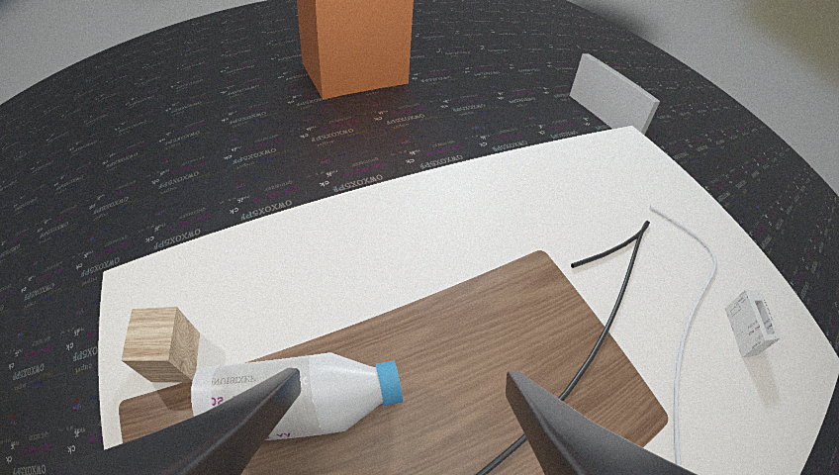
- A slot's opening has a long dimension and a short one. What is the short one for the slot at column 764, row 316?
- About 1.7 centimeters
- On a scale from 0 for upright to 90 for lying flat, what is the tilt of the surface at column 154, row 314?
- About 90°
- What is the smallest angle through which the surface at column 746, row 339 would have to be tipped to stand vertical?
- About 0°
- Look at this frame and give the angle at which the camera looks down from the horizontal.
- About 49°
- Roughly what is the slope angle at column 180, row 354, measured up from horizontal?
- About 90°
